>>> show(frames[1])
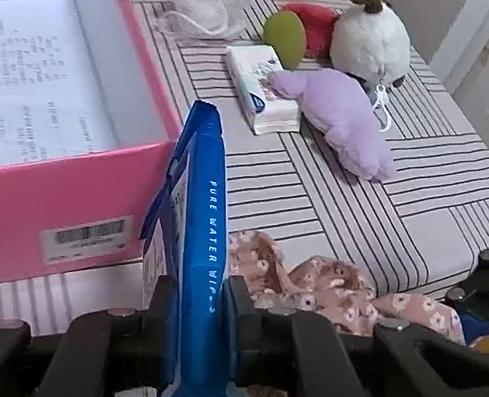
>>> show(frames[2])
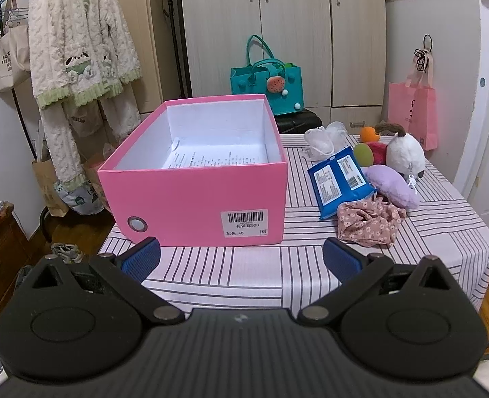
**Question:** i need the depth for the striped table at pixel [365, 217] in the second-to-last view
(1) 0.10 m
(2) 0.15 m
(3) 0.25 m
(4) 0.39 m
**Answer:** (4) 0.39 m

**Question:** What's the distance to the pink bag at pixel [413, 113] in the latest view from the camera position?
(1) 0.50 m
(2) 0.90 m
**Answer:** (2) 0.90 m

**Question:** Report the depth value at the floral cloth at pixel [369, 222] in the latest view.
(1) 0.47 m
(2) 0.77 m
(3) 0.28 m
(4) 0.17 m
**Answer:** (3) 0.28 m

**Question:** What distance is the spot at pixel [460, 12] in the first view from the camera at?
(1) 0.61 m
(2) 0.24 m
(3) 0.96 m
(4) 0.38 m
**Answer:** (3) 0.96 m

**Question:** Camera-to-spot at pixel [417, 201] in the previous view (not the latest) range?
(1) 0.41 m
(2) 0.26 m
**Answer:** (1) 0.41 m

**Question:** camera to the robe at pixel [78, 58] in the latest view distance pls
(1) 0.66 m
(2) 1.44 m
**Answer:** (1) 0.66 m

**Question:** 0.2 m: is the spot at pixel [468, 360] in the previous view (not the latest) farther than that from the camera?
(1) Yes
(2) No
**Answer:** (2) No

